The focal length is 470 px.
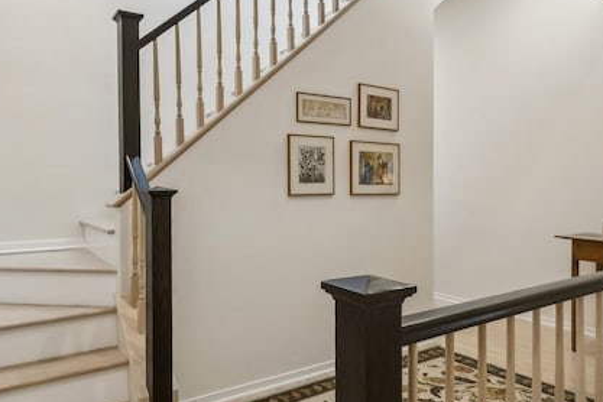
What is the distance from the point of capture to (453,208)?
4902 mm

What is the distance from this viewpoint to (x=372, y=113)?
341 cm

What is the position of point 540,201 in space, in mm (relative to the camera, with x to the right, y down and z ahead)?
(2123, 5, 4152)

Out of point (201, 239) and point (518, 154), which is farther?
point (518, 154)

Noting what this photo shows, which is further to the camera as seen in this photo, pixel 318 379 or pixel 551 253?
pixel 551 253

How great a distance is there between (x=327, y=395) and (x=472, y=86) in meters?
3.34

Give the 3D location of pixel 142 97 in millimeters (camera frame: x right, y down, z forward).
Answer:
(-1233, -802, 3601)

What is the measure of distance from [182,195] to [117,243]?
0.46 metres

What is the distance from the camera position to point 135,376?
220 cm

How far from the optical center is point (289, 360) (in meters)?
3.08

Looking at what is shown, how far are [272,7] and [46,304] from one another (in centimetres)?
219

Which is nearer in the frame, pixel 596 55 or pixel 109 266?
pixel 109 266

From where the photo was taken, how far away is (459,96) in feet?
15.8

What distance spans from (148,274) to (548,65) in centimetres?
377

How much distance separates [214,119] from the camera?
8.94 ft

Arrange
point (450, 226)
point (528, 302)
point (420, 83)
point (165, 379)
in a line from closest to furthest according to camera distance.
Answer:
1. point (528, 302)
2. point (165, 379)
3. point (420, 83)
4. point (450, 226)

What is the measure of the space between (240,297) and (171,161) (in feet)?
3.05

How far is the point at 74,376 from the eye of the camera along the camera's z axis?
7.21 feet

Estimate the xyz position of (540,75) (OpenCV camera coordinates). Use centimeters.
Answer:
(211, -111, 411)

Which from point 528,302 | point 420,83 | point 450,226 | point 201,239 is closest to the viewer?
point 528,302

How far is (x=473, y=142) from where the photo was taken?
4683mm

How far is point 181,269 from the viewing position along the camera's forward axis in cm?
265

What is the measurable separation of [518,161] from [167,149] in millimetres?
3135
